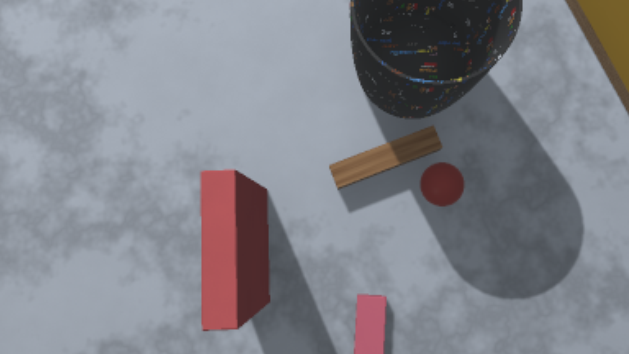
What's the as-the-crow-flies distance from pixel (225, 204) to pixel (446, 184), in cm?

21.9

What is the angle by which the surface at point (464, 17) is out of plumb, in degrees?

4

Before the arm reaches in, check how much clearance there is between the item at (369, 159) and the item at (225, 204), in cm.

6.1

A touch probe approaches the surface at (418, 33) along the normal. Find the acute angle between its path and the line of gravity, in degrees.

0

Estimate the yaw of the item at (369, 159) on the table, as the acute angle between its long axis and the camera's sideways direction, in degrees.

21

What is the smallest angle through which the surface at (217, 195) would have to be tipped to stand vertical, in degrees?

90

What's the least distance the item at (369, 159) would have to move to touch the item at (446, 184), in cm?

1.1

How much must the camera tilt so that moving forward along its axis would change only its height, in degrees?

6

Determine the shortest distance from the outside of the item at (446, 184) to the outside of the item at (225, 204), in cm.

14.0

